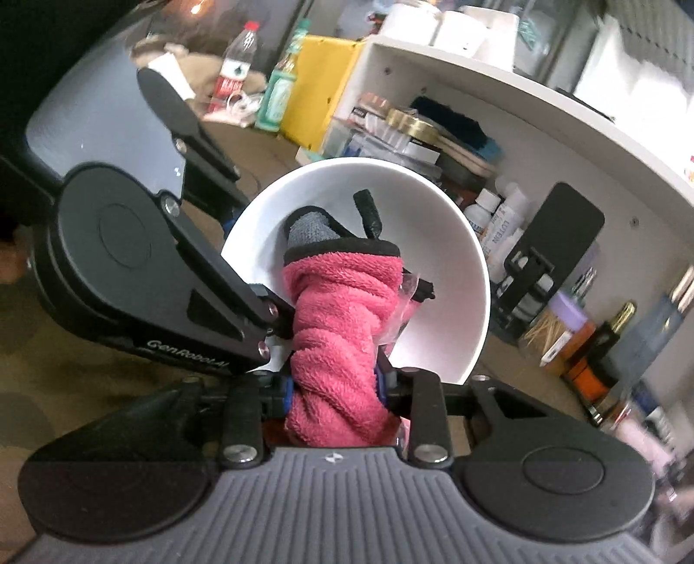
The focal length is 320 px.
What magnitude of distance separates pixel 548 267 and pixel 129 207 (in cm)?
34.1

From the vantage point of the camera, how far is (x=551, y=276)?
28.1 centimetres

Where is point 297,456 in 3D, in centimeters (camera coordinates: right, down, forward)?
(-0.8, 3.5, 5.8)

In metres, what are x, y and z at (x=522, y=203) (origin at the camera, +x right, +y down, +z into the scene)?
(0.238, -0.103, 0.357)

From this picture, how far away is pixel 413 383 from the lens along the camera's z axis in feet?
0.32

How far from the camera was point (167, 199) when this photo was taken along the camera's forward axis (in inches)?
3.79

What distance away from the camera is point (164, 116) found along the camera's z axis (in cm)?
11.3

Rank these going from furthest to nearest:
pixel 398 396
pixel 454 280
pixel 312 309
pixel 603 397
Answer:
pixel 603 397
pixel 454 280
pixel 312 309
pixel 398 396

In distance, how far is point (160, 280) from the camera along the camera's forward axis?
0.08 metres

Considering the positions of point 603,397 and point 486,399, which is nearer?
point 486,399

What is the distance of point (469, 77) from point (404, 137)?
12.7 centimetres

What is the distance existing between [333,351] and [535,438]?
6.6 cm

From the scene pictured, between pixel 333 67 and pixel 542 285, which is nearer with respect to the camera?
pixel 542 285

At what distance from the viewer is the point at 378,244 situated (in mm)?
128

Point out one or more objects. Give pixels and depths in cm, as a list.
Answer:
- pink cloth [338, 347]: 10.4 cm
- bowl [456, 242]: 13.8 cm

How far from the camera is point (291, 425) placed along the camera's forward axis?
91mm

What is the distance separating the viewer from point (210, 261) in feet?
0.34
